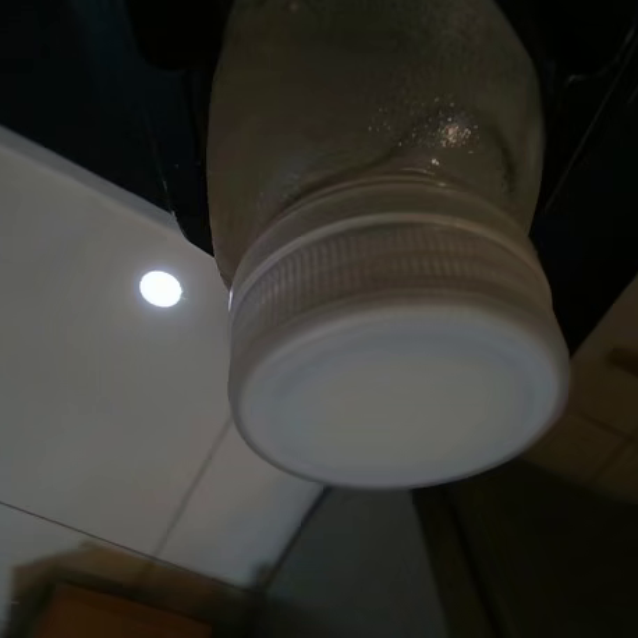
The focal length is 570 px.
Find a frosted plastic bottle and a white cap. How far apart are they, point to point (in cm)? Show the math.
Frosted plastic bottle: pixel (376, 133), depth: about 6.3 cm
White cap: pixel (401, 353), depth: about 6.1 cm
Difference in the image plane: about 2.4 cm
Depth difference = 6.3 - 6.1 = 0.2 cm
Distance = sqrt(difference in the image plane^2 + depth difference^2) = sqrt(2.4^2 + 0.2^2) = 2.4 cm
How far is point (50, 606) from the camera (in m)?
0.864
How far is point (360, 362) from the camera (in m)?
0.061
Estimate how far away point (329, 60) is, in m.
0.065
